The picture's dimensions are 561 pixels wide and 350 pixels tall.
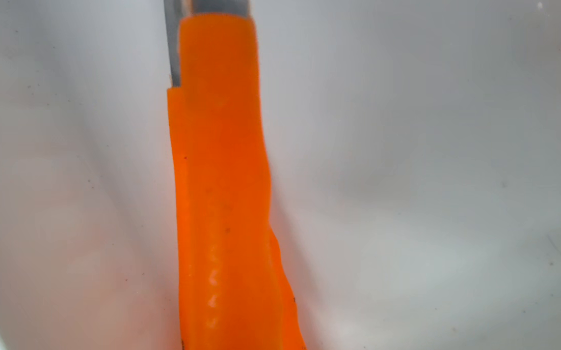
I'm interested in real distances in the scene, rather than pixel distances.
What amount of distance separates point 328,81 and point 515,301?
0.430 ft

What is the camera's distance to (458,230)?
0.170m

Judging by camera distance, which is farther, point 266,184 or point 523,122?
point 523,122

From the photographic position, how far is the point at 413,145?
6.56 inches

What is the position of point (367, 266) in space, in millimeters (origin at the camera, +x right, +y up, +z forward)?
(41, -42, 168)

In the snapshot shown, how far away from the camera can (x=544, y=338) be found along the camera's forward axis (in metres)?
0.165

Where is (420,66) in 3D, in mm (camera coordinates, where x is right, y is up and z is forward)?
(60, 44, 165)

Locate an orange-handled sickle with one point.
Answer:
(224, 214)

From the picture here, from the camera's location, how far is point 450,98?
167 millimetres

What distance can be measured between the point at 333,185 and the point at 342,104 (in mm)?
35

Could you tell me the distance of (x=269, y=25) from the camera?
158 millimetres

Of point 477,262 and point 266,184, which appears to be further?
point 477,262

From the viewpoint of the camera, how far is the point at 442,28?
0.164m

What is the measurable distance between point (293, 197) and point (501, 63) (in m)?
0.104

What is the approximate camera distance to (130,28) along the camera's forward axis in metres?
0.150

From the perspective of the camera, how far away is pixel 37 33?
0.479 ft

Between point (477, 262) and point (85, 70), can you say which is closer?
point (85, 70)

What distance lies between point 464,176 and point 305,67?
86 millimetres
